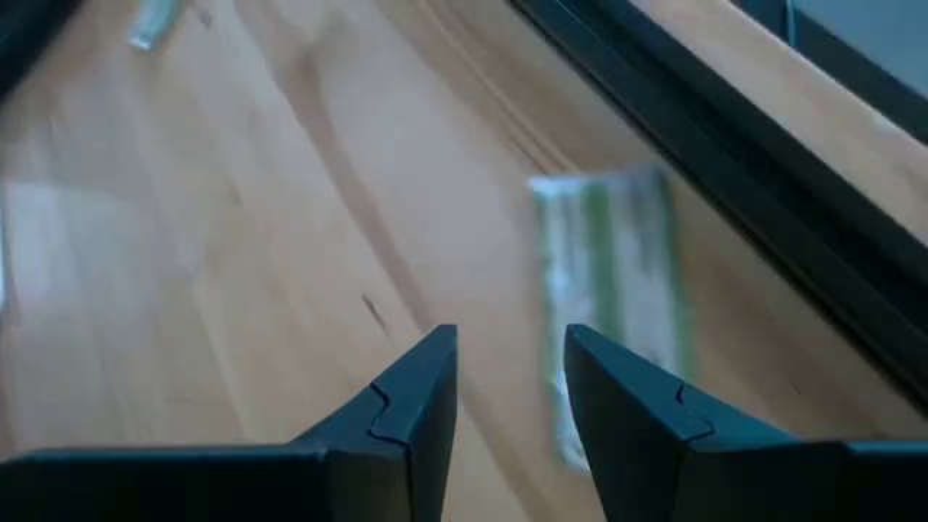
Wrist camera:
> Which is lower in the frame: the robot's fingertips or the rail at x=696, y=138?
In the frame, the robot's fingertips appear lower than the rail at x=696, y=138.
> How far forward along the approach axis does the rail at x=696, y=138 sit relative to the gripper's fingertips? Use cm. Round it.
4cm.
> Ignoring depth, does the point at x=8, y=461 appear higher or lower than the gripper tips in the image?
The point at x=8, y=461 is lower in the image.
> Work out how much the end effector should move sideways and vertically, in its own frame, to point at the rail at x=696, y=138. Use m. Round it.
You'd move 0.05m right and 0.04m up.
